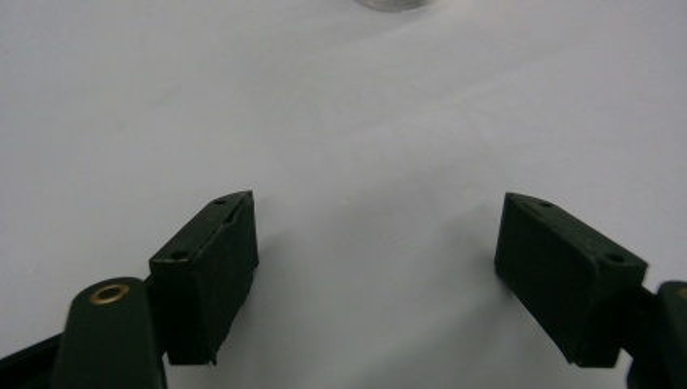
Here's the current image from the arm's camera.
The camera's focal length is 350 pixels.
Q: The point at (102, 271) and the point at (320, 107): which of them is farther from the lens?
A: point at (320, 107)
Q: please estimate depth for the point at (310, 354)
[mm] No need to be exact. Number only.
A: 96
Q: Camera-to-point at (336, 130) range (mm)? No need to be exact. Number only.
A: 133
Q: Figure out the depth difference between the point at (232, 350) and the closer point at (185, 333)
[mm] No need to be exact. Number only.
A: 31
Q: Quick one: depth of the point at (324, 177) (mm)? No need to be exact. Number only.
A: 123
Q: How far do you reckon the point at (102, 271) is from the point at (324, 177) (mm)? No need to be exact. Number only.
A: 76
